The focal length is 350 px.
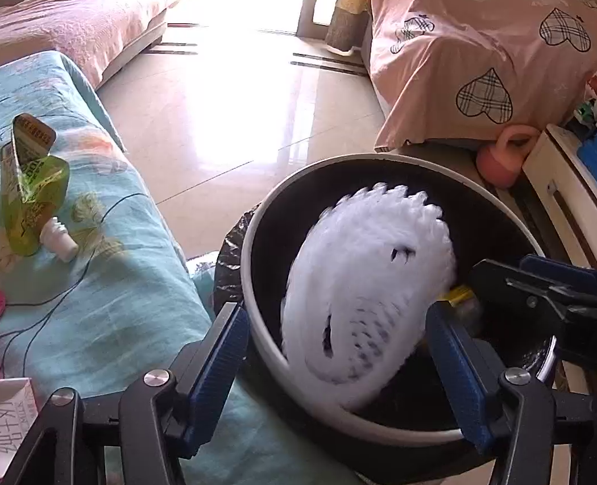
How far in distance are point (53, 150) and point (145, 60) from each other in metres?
1.579

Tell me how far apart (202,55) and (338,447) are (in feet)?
5.900

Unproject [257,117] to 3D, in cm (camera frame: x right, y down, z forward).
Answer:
(-15.3, -43.9, 118.8)

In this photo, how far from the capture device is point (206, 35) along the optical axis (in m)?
1.722

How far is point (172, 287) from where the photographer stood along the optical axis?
15.2 cm

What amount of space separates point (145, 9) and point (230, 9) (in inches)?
45.49

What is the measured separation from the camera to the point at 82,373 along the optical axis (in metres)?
0.121

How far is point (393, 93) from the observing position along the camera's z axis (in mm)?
1031

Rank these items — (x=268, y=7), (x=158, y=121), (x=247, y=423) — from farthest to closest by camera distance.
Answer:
(x=268, y=7) → (x=158, y=121) → (x=247, y=423)

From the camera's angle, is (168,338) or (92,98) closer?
(168,338)

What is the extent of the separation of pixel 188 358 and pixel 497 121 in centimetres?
116.5

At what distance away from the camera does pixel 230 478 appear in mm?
103

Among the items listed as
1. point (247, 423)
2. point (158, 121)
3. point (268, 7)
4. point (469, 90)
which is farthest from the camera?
point (268, 7)

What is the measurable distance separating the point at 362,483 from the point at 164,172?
0.972 metres

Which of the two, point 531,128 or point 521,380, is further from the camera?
point 531,128

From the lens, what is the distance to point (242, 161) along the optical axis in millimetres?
1017

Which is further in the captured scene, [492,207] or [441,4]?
[441,4]

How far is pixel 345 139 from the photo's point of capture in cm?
116.1

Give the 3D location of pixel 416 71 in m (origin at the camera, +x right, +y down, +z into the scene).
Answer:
(0.334, -0.494, 0.884)

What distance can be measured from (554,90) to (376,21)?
0.837 metres

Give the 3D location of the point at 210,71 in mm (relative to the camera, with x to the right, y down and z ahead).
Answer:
(-413, -757, 1409)

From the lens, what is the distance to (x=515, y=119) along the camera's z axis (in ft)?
3.038

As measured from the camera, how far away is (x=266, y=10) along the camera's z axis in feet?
7.029
